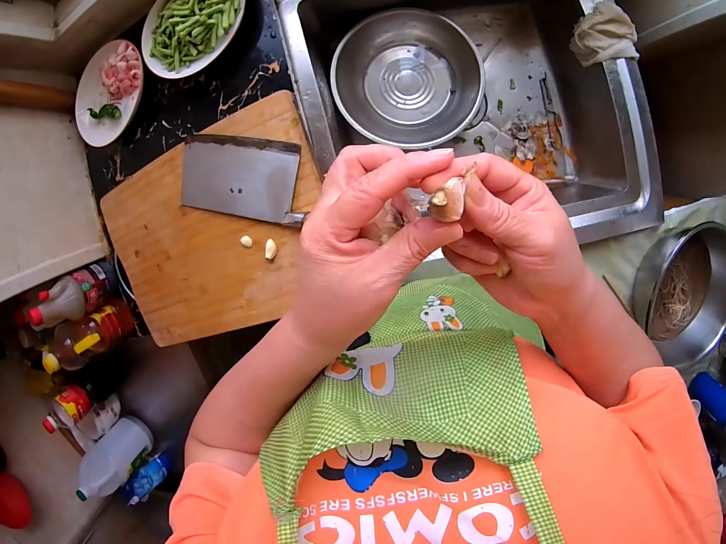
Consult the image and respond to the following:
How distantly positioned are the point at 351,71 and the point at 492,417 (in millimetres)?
608

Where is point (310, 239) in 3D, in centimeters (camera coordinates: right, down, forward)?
(-2.7, -1.7, 17.9)

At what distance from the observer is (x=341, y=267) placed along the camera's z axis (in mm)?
181

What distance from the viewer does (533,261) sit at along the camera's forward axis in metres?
0.17

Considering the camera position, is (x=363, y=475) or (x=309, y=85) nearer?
(x=363, y=475)

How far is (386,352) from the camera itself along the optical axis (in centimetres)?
28.1

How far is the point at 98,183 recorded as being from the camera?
0.52 m

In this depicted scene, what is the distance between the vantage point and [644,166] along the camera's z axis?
1.369 feet

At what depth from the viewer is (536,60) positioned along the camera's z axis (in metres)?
0.57

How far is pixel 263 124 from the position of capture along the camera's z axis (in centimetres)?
43.7

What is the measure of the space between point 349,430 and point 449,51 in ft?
2.14

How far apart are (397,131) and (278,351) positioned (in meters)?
0.51

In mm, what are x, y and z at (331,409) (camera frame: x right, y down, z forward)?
(-19, 85, 205)

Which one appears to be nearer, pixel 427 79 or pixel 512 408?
pixel 512 408

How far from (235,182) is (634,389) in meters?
0.53

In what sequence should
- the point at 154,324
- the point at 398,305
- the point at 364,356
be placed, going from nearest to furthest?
the point at 364,356 → the point at 398,305 → the point at 154,324

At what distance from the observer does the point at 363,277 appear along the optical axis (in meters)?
0.18

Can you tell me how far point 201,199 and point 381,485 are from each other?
0.46 metres

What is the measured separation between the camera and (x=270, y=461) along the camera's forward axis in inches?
8.82

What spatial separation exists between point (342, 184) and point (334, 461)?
0.17m

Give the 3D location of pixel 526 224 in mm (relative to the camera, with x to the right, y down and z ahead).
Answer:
(86, -25, 169)

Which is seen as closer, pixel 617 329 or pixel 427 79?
pixel 617 329

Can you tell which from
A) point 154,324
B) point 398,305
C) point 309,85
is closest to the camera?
point 398,305
